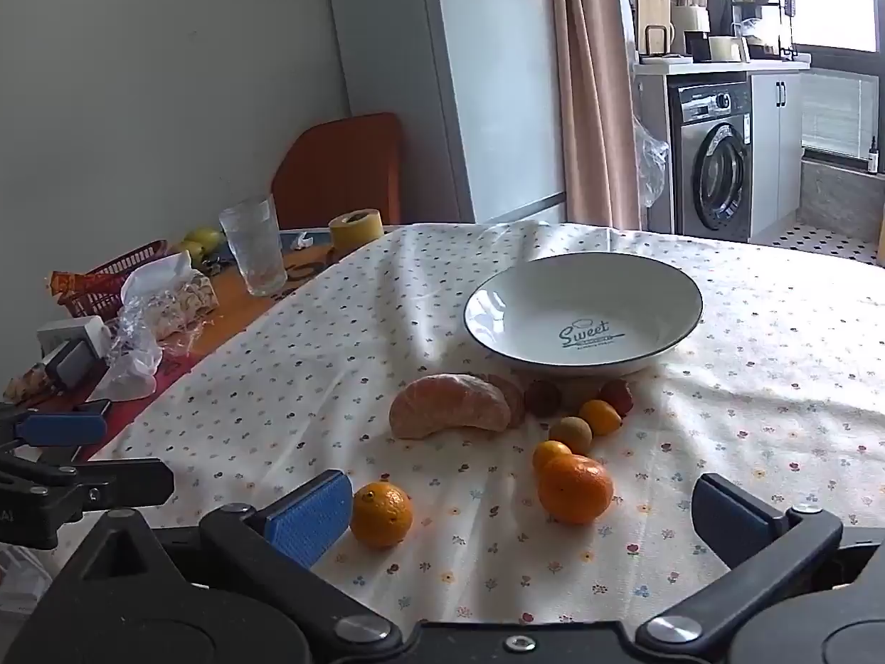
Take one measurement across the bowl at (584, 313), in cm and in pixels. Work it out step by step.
Real size ≈ 20.1 cm
Edge pixels: (464, 311), (700, 318)
Apparent size = √((700 - 464)² + (318 - 311)²) = 236 px
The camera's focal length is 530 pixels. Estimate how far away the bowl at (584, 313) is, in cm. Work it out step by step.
Depth = focal length × real size / apparent size = 530 × 20.1 / 236 = 45.1 cm
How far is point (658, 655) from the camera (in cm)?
5.3
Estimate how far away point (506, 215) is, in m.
1.330
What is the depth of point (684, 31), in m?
1.915
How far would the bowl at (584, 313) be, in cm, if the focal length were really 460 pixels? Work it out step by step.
Depth = focal length × real size / apparent size = 460 × 20.1 / 236 = 39.2 cm
